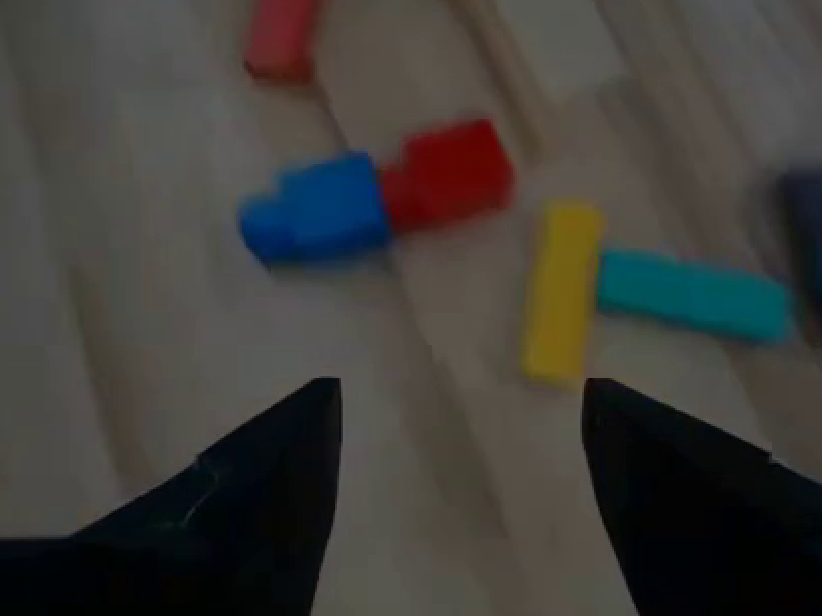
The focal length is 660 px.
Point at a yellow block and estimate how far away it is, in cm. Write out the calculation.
Position in the image: (564, 289)
Edges: (550, 381), (576, 203)
Span in pixels = √((576 - 550)² + (381 - 203)²) = 180 px
True span ≈ 7.4 cm
Depth = focal length × true span / span in pixels = 660 × 7.4 / 180 = 27.1 cm
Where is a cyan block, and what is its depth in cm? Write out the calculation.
Position in the image: (726, 301)
Edges: (598, 276), (790, 315)
Span in pixels = √((790 - 598)² + (315 - 276)²) = 196 px
True span ≈ 7.6 cm
Depth = focal length × true span / span in pixels = 660 × 7.6 / 196 = 25.6 cm
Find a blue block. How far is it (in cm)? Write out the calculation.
Position in the image: (316, 221)
Edges: (246, 237), (381, 195)
Span in pixels = √((381 - 246)² + (237 - 195)²) = 141 px
True span ≈ 5.7 cm
Depth = focal length × true span / span in pixels = 660 × 5.7 / 141 = 26.7 cm
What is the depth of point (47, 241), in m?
0.293
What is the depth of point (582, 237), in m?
0.267
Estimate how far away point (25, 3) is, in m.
0.327
